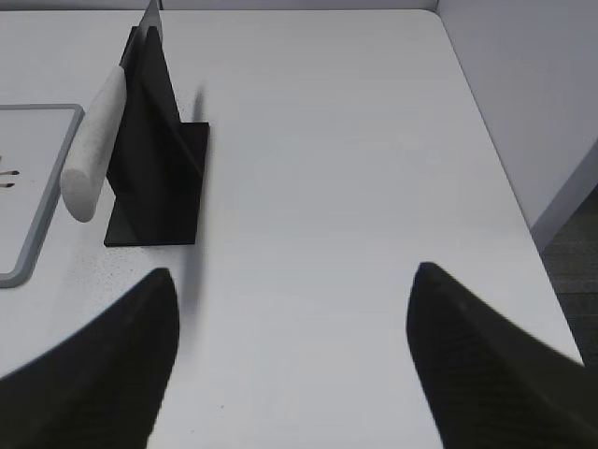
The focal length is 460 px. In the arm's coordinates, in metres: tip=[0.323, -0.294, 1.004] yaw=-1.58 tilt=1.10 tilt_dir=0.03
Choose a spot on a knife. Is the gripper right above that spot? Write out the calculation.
Knife: pixel (93, 158)
Going straight down, the gripper lands: below the image
Gap right in the image ≈ -0.120 m
Gap up in the image ≈ 0.135 m
Image right, in the arm's axes = (cos(yaw), sin(yaw)) = (cos(-1.58), sin(-1.58)) = (-0.009, -1.000)
Image up, in the arm's axes = (-sin(yaw), cos(yaw)) = (1.000, -0.009)
Move = gap right · image right + gap up · image up = -0.120 · (-0.009, -1.000) + 0.135 · (1.000, -0.009) = (0.136, 0.119) m
Goal = tip + move = (0.323, -0.294) + (0.136, 0.119) = (0.459, -0.175) m
Length of the move = √(0.136² + 0.119²) = 0.181 m
Lined up (within 0.02 m)? 0.181 ≥ 0.02, so no
